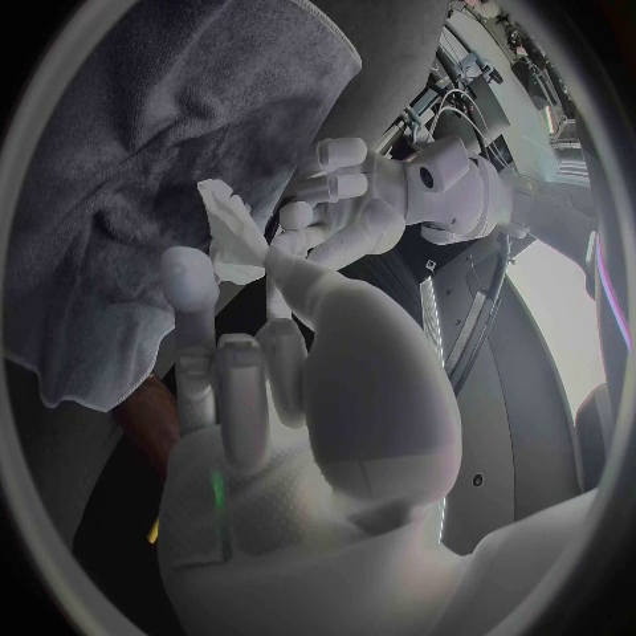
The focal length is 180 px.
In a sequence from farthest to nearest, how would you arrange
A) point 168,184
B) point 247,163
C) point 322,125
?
point 322,125
point 247,163
point 168,184

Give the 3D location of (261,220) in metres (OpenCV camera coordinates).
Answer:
(-0.078, -0.118, 0.249)

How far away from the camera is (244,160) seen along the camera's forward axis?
12.4 cm

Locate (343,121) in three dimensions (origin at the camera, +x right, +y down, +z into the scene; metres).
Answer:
(0.047, -0.241, 0.208)

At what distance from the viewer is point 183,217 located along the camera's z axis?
0.109 m

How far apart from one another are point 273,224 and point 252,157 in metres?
0.183

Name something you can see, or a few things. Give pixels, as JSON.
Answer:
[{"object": "small crumpled white sheet", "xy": [232, 237]}]

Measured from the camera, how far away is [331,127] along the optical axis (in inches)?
8.00

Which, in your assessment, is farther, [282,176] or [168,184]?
[282,176]

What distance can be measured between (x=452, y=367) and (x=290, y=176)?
0.801 m

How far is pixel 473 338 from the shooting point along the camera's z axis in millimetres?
543

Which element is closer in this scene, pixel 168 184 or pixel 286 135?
pixel 168 184

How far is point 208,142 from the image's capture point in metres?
0.081

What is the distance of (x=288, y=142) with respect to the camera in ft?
0.498

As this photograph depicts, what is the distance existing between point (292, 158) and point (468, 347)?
0.791 metres

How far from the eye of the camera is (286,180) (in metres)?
0.217

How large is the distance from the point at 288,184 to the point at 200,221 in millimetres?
157

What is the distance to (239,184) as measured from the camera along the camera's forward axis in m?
0.142
